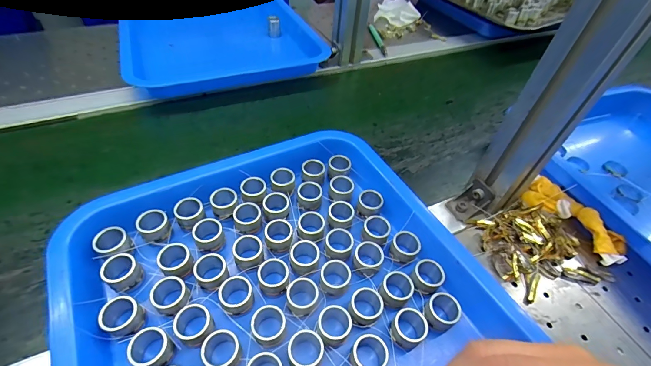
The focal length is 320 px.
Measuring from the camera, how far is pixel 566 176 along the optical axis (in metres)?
0.363

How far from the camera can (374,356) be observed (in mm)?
242

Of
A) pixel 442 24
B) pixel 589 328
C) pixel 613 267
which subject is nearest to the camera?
pixel 589 328

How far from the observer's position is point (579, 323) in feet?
0.905

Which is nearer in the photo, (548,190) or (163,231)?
(163,231)

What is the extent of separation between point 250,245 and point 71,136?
27.5 cm

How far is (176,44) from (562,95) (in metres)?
0.559

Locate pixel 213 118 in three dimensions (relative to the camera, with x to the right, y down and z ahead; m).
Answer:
(-0.150, -0.086, 0.425)

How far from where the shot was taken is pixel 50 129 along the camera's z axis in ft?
1.268

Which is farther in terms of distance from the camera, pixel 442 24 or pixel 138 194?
pixel 442 24

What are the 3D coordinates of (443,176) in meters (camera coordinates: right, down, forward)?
(0.145, -0.008, 0.393)

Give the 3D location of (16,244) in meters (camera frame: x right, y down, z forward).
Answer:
(-0.280, 0.055, 0.289)

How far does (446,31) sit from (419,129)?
444 millimetres

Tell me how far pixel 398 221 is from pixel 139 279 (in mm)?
234

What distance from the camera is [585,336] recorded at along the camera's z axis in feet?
0.882

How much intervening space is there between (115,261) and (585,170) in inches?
20.59

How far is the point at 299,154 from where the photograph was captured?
0.351 m

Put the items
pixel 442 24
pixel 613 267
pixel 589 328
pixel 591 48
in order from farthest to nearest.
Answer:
1. pixel 442 24
2. pixel 613 267
3. pixel 589 328
4. pixel 591 48

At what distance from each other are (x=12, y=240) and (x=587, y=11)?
0.499m

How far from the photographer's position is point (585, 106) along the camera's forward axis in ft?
0.828

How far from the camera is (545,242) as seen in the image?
31.6cm

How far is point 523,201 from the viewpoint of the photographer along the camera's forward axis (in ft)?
1.150

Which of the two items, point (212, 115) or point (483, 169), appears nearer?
point (483, 169)
